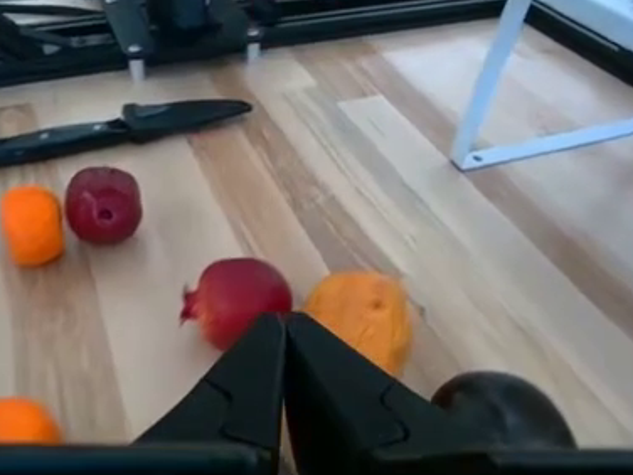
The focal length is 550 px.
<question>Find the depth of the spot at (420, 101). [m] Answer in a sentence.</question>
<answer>The spot at (420, 101) lies at roughly 0.476 m from the camera.</answer>
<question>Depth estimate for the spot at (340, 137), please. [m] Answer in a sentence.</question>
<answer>The range from the camera to the spot at (340, 137) is 0.424 m.</answer>
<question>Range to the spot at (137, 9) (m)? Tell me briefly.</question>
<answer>The depth at the spot at (137, 9) is 0.486 m.</answer>
